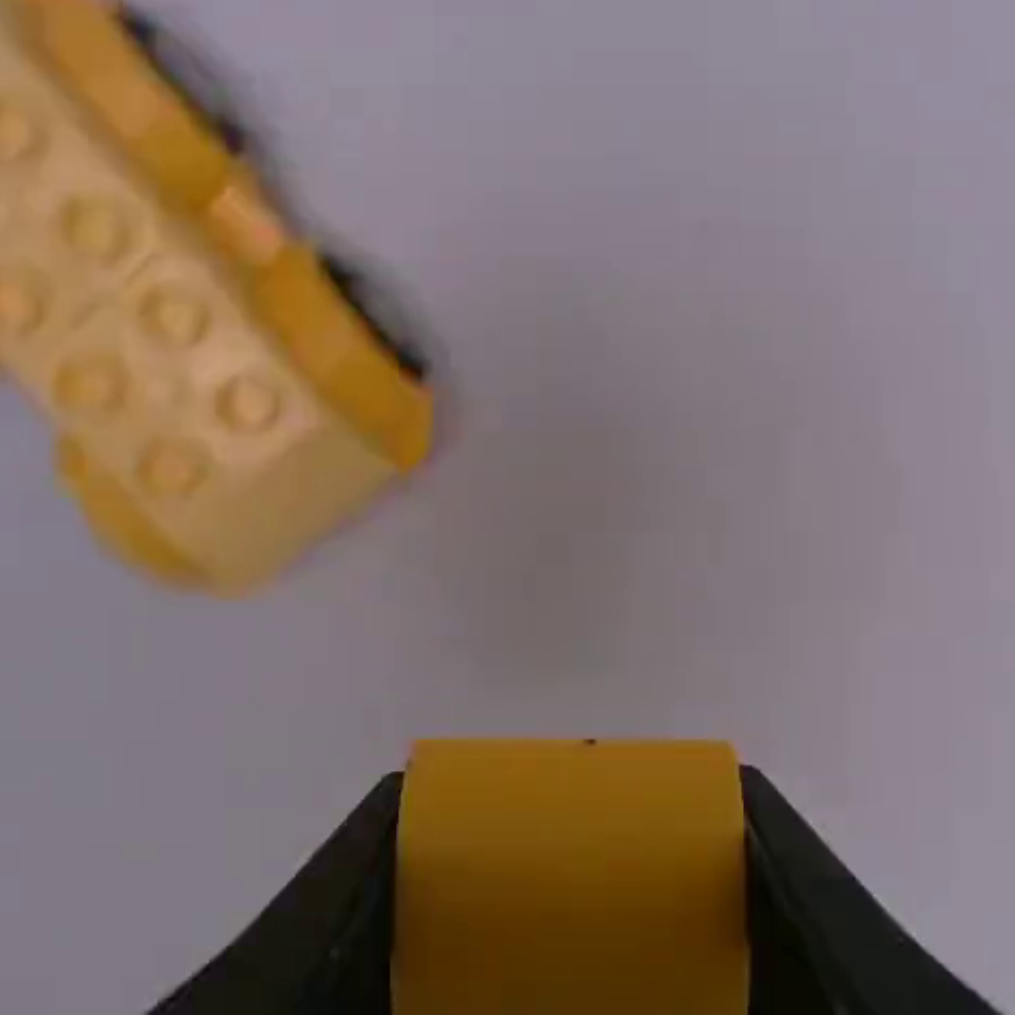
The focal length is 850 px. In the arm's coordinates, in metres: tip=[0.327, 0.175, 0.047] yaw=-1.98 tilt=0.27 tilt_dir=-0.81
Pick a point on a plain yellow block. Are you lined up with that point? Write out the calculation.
Plain yellow block: at (572, 888)
Where the gripper would land: (579, 817)
Offset right in the image ≈ -0.003 m
Offset up in the image ≈ 0.003 m
Image right, in the arm's axes = (cos(yaw), sin(yaw)) = (cos(-1.98), sin(-1.98)) = (-0.398, -0.917)
Image up, in the arm's axes = (-sin(yaw), cos(yaw)) = (0.917, -0.398)
Move = offset right × image right + offset up × image up = -0.003 × (-0.398, -0.917) + 0.003 × (0.917, -0.398) = (0.004, 0.002) m
New position = tip + move = (0.327, 0.175) + (0.004, 0.002) = (0.331, 0.177) m
Length of the move = √(0.004² + 0.002²) = 0.004 m
Lined up (within 0.02 m)? 0.004 < 0.02, so yes
